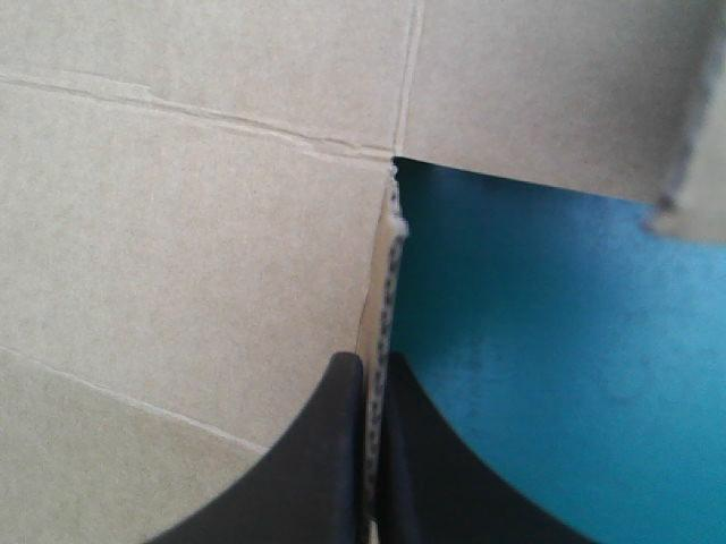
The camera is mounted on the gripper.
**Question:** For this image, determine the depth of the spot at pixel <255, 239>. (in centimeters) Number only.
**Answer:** 20.3

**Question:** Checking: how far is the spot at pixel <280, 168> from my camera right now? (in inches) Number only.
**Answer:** 7.7

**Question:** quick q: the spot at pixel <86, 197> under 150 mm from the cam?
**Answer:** nope

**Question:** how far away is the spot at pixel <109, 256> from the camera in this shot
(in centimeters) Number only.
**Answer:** 22.2

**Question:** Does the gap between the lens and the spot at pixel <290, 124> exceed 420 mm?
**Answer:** nope

